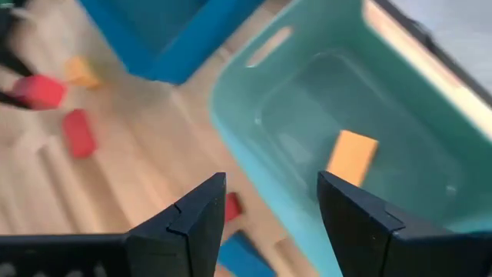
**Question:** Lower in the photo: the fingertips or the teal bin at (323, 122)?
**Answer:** the fingertips

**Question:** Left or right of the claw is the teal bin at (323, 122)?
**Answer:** right

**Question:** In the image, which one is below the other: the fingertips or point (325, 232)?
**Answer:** point (325, 232)

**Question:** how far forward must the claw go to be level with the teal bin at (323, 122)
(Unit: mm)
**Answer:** 142 millimetres

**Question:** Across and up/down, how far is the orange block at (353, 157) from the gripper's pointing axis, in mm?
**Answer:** right 80 millimetres; down 36 millimetres

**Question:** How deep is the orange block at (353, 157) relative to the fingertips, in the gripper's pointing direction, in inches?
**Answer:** 4.2 inches

